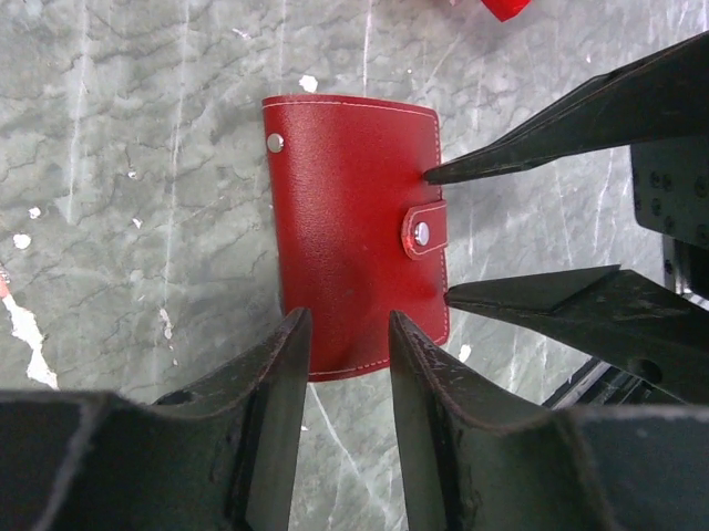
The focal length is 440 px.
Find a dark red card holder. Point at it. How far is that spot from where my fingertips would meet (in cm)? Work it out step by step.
Where the fingertips would meet: at (356, 323), depth ≈ 14.9 cm
Dark red card holder: at (360, 220), depth ≈ 16.6 cm
Ahead = object depth - fingertip depth = 16.6 - 14.9 = 1.7 cm
Right of the fingertips ≈ 0.2 cm
Down from the fingertips ≈ -3.7 cm
Straight-line distance = √(ahead² + right² + down²) = √(1.7² + 0.2² + (-3.7)²) = 4.1 cm
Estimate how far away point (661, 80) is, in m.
0.100
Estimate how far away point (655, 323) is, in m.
0.129
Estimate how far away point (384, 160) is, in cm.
16.8
